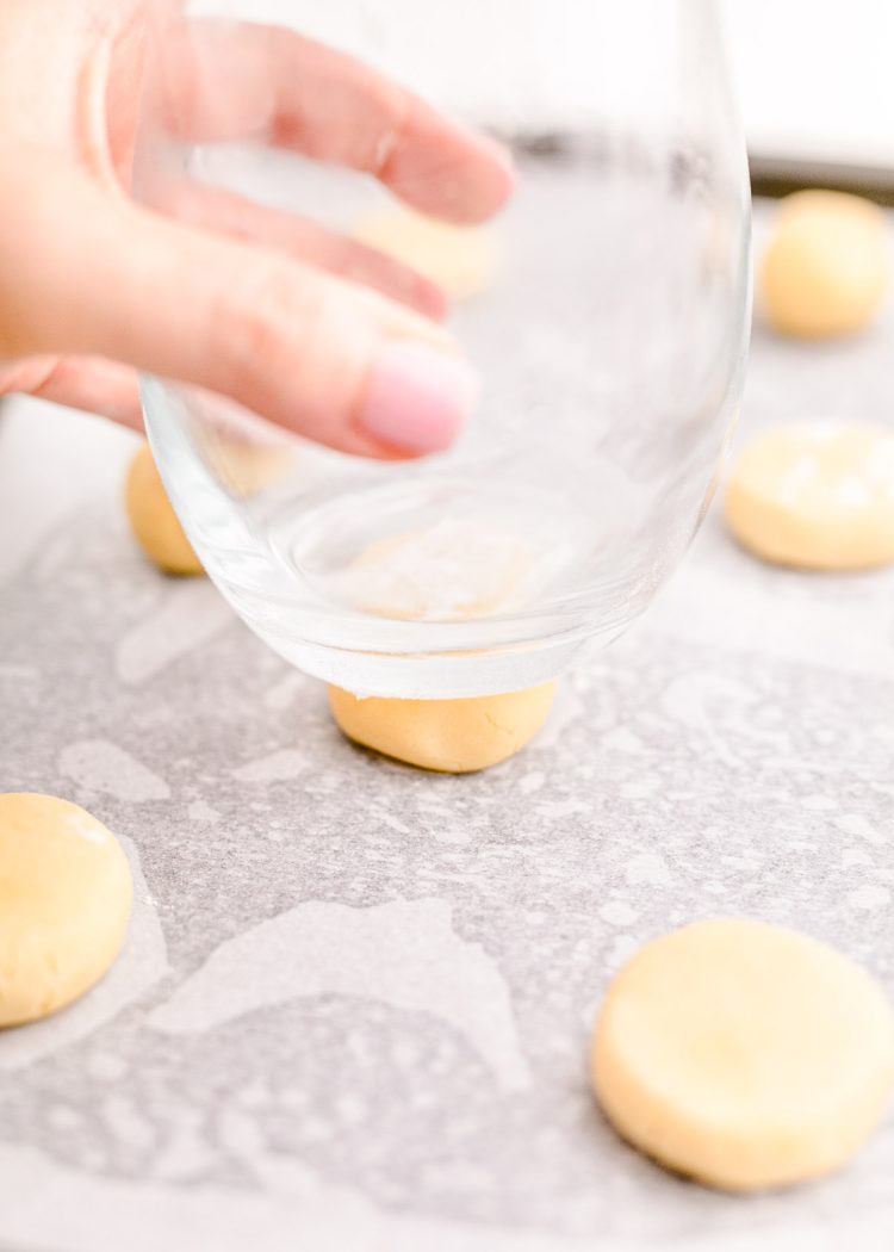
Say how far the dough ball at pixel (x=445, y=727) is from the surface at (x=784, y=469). 0.116 m
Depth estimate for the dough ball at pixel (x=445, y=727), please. The dough ball at pixel (x=445, y=727) sits about 0.389 m away.
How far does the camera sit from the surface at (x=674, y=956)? I'd say 0.337 m.
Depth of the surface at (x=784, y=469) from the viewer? The depth is 0.472 m.
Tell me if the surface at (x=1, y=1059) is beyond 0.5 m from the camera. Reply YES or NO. NO
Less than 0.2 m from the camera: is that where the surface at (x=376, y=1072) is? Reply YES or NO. NO
